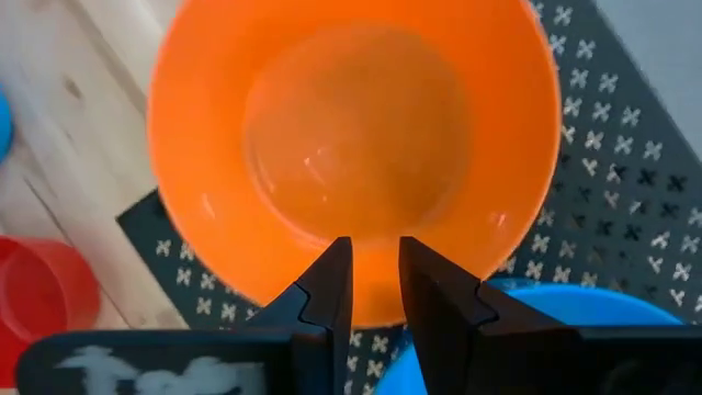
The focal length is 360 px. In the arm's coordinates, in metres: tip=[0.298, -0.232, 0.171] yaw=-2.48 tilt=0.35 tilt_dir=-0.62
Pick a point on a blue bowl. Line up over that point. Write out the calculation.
Blue bowl: at (600, 303)
Spot straight below the gripper: (384, 239)
Offset right in the picture ≈ 0.062 m
Offset up in the picture ≈ -0.012 m
Picture right, in the arm's axes = (cos(yaw), sin(yaw)) = (cos(-2.48), sin(-2.48)) = (-0.789, -0.614)
Picture up, in the arm's axes = (-sin(yaw), cos(yaw)) = (0.614, -0.789)
Move = offset right × picture right + offset up × picture up = 0.062 × (-0.789, -0.614) + (-0.012) × (0.614, -0.789) = (-0.056, -0.029) m
New position = tip + move = (0.298, -0.232) + (-0.056, -0.029) = (0.242, -0.261) m
Distance to move = √((-0.056)² + (-0.029)²) = 0.063 m
Lined up already (within 0.02 m)? 0.063 ≥ 0.02, so no
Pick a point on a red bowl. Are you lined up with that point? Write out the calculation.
Red bowl: at (49, 291)
Spot straight below the gripper: (384, 239)
Offset right in the picture ≈ -0.289 m
Offset up in the picture ≈ -0.067 m
Picture right, in the arm's axes = (cos(yaw), sin(yaw)) = (cos(-2.48), sin(-2.48)) = (-0.789, -0.614)
Picture up, in the arm's axes = (-sin(yaw), cos(yaw)) = (0.614, -0.789)
Move = offset right × picture right + offset up × picture up = -0.289 × (-0.789, -0.614) + (-0.067) × (0.614, -0.789) = (0.187, 0.230) m
New position = tip + move = (0.298, -0.232) + (0.187, 0.230) = (0.485, -0.002) m
Distance to move = √(0.187² + 0.230²) = 0.296 m
Lined up (within 0.02 m)? 0.296 ≥ 0.02, so no
